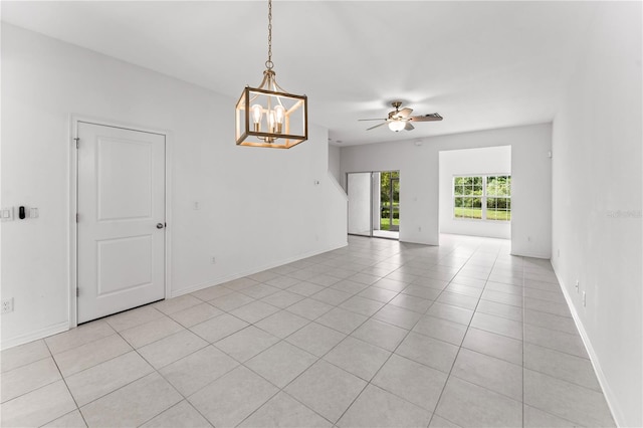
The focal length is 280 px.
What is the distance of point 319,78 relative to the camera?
363 centimetres

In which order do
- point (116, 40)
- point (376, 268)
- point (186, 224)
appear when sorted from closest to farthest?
point (116, 40), point (186, 224), point (376, 268)

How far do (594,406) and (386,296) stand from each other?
2.08m

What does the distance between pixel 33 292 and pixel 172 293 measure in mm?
1307

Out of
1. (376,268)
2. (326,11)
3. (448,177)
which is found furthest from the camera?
(448,177)

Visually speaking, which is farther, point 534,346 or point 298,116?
point 298,116

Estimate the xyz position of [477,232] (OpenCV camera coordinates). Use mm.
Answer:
(4979, 592, 8859)

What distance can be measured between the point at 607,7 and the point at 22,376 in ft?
16.8

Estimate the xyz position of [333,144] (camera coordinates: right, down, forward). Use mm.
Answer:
(349, -2108, 8391)

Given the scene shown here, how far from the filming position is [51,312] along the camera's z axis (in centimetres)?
270

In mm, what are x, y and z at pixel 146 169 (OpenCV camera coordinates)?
(-2115, -539, 3354)

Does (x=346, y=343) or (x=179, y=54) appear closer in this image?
(x=346, y=343)

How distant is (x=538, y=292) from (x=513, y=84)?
2860 millimetres

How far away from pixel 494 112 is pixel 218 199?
16.4ft

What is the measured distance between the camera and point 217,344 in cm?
252

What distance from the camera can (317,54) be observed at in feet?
9.86

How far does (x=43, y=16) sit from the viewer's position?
7.79 ft

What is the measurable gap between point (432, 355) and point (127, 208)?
139 inches

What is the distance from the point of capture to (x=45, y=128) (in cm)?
264

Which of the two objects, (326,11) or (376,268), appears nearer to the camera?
(326,11)

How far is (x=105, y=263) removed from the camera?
3.08 metres

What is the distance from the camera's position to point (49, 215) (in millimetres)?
2678

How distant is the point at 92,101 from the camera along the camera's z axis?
9.59 ft
